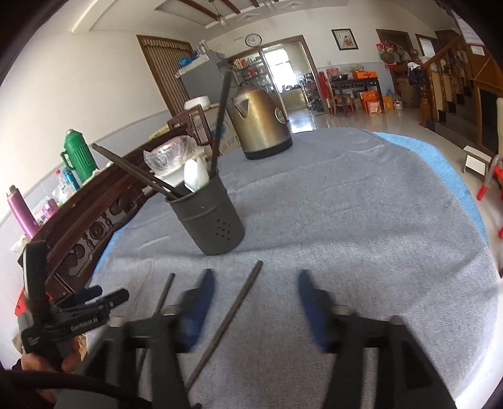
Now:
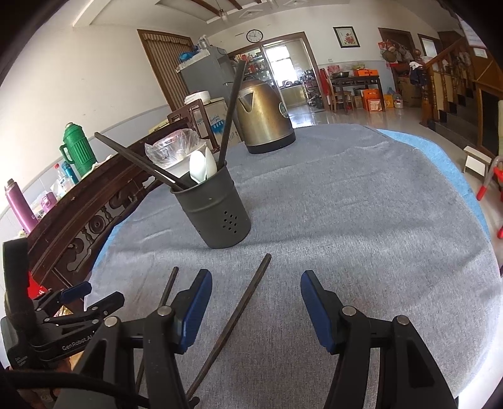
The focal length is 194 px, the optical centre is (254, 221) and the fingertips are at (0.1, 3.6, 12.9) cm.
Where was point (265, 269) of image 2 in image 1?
[257, 276]
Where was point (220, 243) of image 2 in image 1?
[214, 250]
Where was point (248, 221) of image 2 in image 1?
[242, 228]
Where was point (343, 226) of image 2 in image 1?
[334, 233]
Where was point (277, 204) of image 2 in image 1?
[270, 210]
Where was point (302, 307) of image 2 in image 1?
[291, 314]
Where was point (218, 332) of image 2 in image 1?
[210, 336]
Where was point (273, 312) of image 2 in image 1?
[262, 318]
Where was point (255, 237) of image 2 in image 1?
[248, 244]
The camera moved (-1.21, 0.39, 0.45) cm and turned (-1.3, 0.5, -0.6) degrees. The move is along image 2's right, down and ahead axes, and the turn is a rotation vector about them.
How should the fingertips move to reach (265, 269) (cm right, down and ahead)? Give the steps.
In image 1: (257, 276)
Lens distortion: too large to triangulate
Estimated depth ≈ 21.1 cm
Right of the camera = (x - centre x) × depth / focal length = (265 - 254) × 21.1 / 194 = 1.2 cm
Down from the camera = (y - centre y) × depth / focal length = (269 - 221) × 21.1 / 194 = 5.2 cm
From the fingertips = (right, down, depth) - fingertips = (1.2, 5.2, 21.1) - (0.1, 3.6, 12.9) = (1.1, 1.6, 8.2) cm
Between the fingers? no
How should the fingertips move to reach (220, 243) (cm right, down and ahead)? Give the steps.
In image 1: (214, 250)
Lens distortion: small
With the camera's turn undone = (214, 250) rotated by (1.3, -0.5, 0.6) degrees = (212, 245)
Shift in x = 212 - 220 = -8 px, too small to triangulate
Estimated depth ≈ 25.4 cm
Right of the camera = (x - centre x) × depth / focal length = (220 - 254) × 25.4 / 194 = -4.5 cm
Down from the camera = (y - centre y) × depth / focal length = (243 - 221) × 25.4 / 194 = 2.9 cm
From the fingertips = (right, down, depth) - fingertips = (-4.5, 2.9, 25.4) - (0.1, 3.6, 12.9) = (-4.6, -0.7, 12.5) cm
Between the fingers? no
